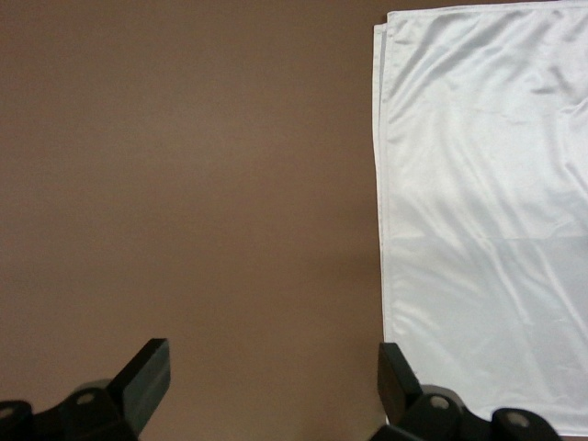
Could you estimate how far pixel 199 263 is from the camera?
59.5 cm

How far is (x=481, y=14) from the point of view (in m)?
0.512

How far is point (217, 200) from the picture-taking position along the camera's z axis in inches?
22.70

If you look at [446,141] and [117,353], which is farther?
[117,353]

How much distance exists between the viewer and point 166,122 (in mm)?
560

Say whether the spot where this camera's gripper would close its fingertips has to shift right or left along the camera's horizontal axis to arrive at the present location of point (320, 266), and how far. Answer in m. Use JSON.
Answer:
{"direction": "right", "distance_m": 0.049}

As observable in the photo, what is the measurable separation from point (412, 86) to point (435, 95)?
3.8cm

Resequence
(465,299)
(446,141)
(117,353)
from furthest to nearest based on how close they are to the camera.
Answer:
(117,353), (465,299), (446,141)

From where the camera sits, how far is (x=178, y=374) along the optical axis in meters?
0.631

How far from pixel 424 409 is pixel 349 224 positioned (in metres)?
0.476

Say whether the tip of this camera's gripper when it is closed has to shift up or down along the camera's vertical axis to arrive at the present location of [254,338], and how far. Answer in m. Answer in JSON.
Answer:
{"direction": "down", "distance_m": 0.135}

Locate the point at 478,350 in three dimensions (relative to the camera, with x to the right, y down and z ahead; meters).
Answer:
(0.308, 0.214, 0.599)

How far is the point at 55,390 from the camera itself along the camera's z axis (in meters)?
0.646

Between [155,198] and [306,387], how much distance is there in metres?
0.414

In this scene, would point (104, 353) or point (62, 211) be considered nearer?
point (62, 211)

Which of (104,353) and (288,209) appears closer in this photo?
(288,209)

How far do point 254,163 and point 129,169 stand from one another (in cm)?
20.4

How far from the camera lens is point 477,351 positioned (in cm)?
59.9

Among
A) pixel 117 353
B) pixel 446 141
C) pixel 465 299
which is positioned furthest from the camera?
pixel 117 353

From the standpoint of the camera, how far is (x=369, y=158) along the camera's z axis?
55.6 cm

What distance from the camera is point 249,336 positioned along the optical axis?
613 millimetres

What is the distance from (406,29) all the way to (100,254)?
60.4 cm

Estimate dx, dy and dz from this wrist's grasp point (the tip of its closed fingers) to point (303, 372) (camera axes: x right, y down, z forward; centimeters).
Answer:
(2.2, 19.7, 45.6)

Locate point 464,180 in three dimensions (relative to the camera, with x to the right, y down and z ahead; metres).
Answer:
(0.261, -0.069, 0.553)

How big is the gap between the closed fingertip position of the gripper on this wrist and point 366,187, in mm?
434

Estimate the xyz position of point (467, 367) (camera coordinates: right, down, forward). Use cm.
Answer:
(29.2, 24.6, 60.5)

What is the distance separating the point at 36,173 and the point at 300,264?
46.1 cm
